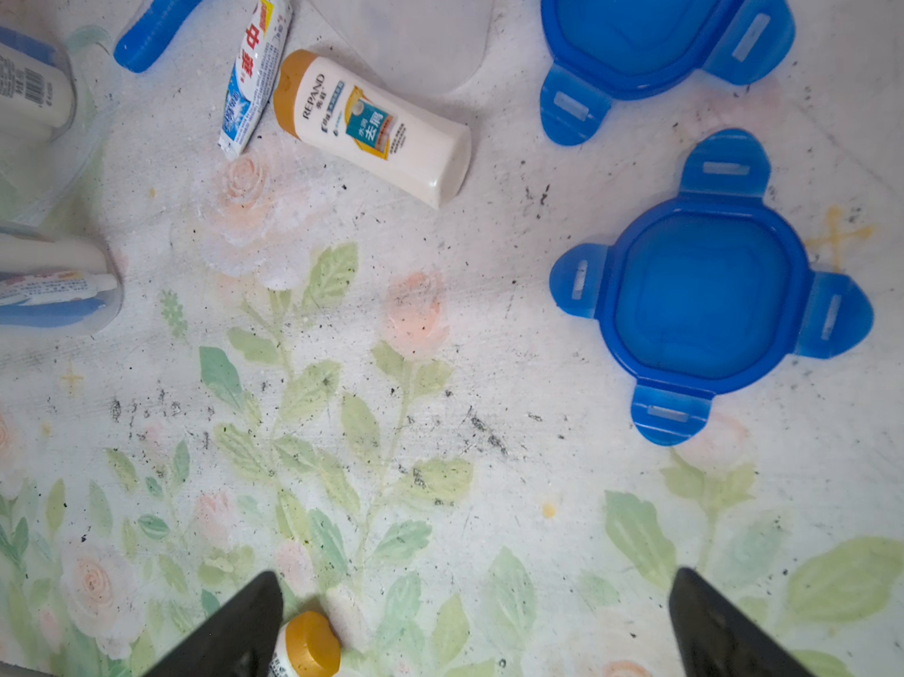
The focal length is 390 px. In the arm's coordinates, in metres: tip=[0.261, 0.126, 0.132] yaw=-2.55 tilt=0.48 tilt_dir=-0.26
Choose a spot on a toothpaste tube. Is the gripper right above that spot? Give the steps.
Toothpaste tube: pixel (265, 32)
Spot straight below the gripper: (550, 438)
Gap right in the picture ≈ -0.168 m
Gap up in the picture ≈ 0.216 m
Picture right, in the arm's axes = (cos(yaw), sin(yaw)) = (cos(-2.55), sin(-2.55)) = (-0.830, -0.558)
Picture up, in the arm's axes = (-sin(yaw), cos(yaw)) = (0.558, -0.830)
Move = gap right × picture right + gap up × picture up = -0.168 × (-0.830, -0.558) + 0.216 × (0.558, -0.830) = (0.260, -0.086) m
Target = tip + move = (0.261, 0.126) + (0.260, -0.086) = (0.521, 0.040) m
Length of the move = √(0.260² + (-0.086)²) = 0.274 m
Lined up (within 0.02 m)? 0.274 ≥ 0.02, so no
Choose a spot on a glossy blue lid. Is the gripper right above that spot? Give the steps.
Glossy blue lid: pixel (702, 293)
Spot straight below the gripper: (550, 438)
Gap right in the picture ≈ 0.069 m
Gap up in the picture ≈ 0.072 m
Picture right, in the arm's axes = (cos(yaw), sin(yaw)) = (cos(-2.55), sin(-2.55)) = (-0.830, -0.558)
Picture up, in the arm's axes = (-sin(yaw), cos(yaw)) = (0.558, -0.830)
Move = gap right × picture right + gap up × picture up = 0.069 × (-0.830, -0.558) + 0.072 × (0.558, -0.830) = (-0.017, -0.098) m
Target = tip + move = (0.261, 0.126) + (-0.017, -0.098) = (0.244, 0.028) m
Length of the move = √((-0.017)² + (-0.098)²) = 0.099 m
Lined up (within 0.02 m)? 0.099 ≥ 0.02, so no
